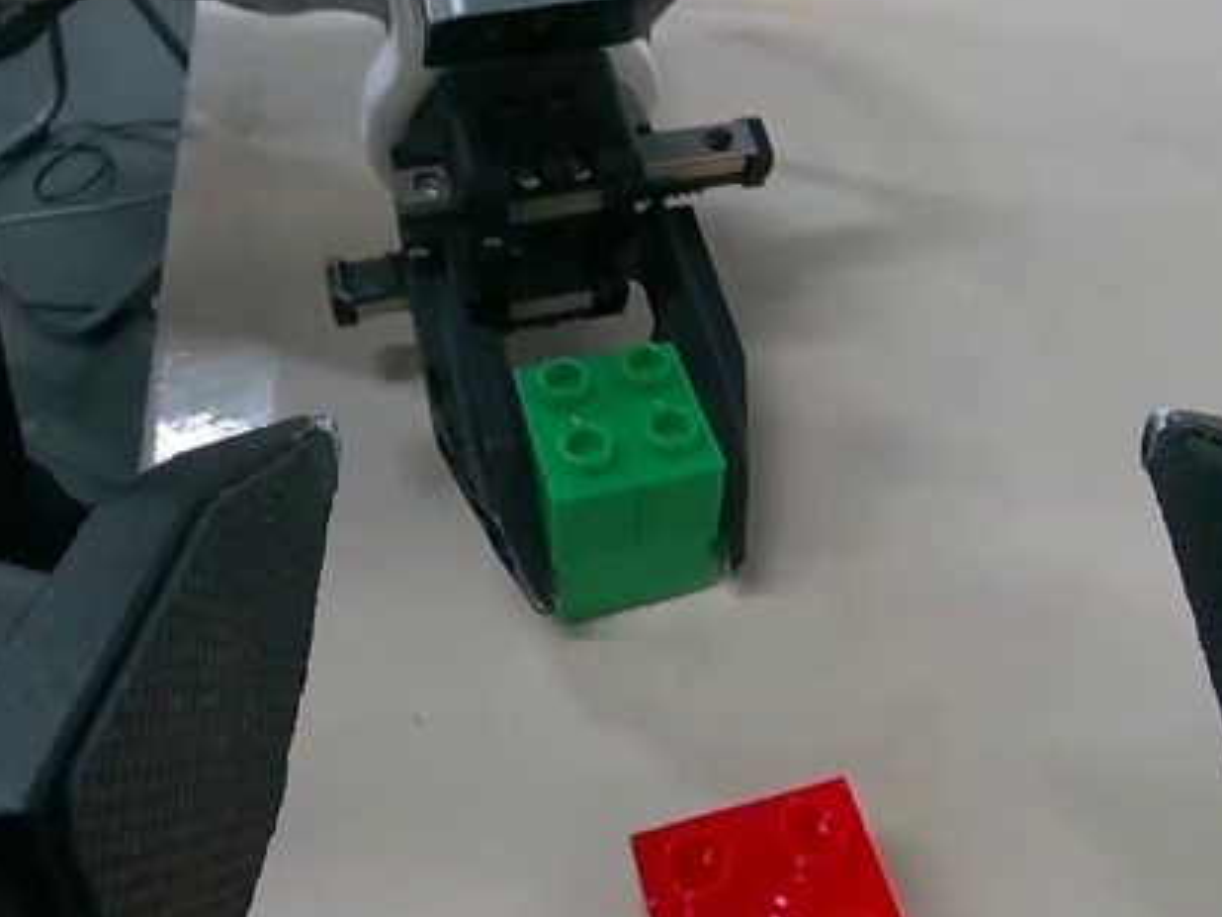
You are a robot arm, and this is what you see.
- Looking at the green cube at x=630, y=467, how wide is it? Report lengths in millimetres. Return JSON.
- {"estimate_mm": 30}
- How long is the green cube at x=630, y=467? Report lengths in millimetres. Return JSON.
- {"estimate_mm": 45}
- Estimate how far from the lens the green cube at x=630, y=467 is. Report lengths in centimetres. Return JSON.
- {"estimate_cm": 19.1}
